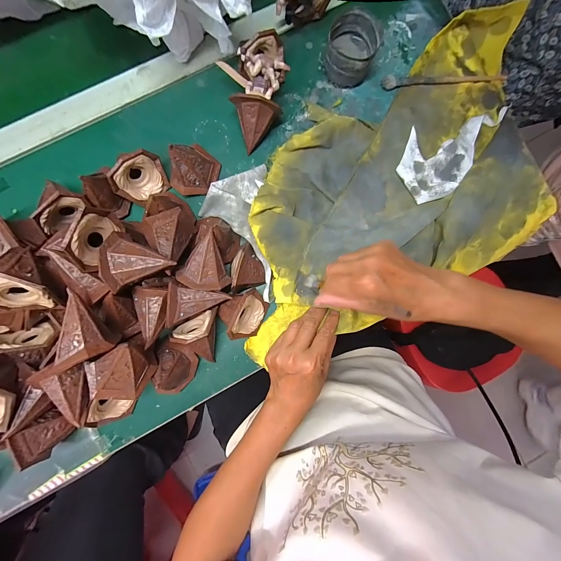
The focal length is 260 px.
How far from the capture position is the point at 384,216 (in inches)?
14.56

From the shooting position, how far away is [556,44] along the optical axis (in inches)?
17.43

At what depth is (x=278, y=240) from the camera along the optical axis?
34.9 centimetres

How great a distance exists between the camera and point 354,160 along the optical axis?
36.7cm

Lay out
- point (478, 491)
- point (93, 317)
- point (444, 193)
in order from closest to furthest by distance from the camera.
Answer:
1. point (478, 491)
2. point (93, 317)
3. point (444, 193)

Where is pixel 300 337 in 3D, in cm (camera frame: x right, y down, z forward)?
(2.4, 6.7, 30.7)

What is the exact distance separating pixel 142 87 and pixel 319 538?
54.9 centimetres

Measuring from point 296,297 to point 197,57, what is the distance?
1.184 ft

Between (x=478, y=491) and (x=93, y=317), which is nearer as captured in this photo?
(x=478, y=491)

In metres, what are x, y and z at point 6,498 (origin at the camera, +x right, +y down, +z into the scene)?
(-0.342, 0.272, 0.326)

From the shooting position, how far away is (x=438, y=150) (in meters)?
0.371

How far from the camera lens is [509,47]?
0.492 meters

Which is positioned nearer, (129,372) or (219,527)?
(129,372)

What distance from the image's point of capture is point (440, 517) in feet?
0.611

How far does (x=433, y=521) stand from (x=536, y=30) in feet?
2.408

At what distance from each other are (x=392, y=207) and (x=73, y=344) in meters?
0.411

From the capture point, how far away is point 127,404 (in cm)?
33.3

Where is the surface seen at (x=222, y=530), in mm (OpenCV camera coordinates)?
(-66, 286, 299)

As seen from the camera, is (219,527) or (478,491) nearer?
(478,491)

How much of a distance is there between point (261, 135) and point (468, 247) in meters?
0.328

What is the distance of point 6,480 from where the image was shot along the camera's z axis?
13.07 inches

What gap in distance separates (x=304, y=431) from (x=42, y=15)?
2.200 ft

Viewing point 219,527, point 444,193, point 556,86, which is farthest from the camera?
point 556,86
